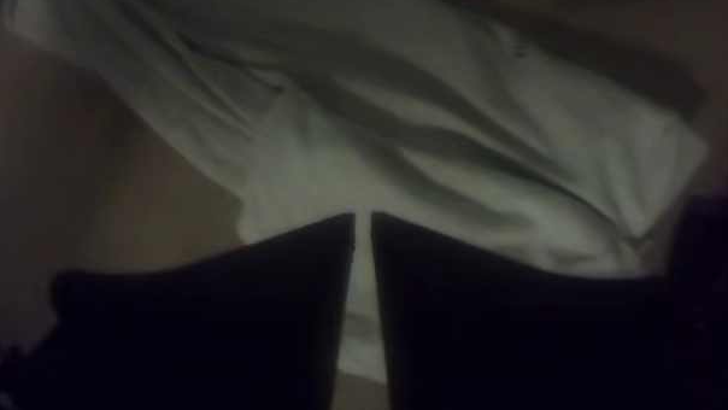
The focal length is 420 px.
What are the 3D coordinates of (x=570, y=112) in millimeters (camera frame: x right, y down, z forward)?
(126, -51, 226)

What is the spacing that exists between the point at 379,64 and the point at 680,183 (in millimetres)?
217

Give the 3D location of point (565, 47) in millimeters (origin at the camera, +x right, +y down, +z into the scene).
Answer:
(129, -94, 226)

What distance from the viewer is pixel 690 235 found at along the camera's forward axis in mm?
209

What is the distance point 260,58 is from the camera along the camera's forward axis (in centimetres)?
25.2

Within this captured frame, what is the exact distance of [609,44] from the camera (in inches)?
8.73

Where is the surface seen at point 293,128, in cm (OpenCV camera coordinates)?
(-4.3, -4.6, 24.8)

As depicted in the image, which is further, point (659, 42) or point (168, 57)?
point (168, 57)

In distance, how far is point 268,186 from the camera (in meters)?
0.25

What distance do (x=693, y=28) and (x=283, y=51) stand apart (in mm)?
299

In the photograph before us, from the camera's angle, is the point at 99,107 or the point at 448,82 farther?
the point at 99,107

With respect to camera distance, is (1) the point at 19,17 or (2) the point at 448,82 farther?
(1) the point at 19,17

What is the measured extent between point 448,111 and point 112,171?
9.58 inches

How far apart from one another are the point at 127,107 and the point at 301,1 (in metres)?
0.15

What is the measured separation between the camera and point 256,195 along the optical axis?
0.25m

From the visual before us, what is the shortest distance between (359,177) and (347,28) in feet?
0.31

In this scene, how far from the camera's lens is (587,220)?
22.6 centimetres

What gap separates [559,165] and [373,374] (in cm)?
16.9

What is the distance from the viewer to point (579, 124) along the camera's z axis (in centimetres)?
22.4

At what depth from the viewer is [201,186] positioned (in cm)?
25.7

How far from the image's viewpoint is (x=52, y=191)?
280 millimetres
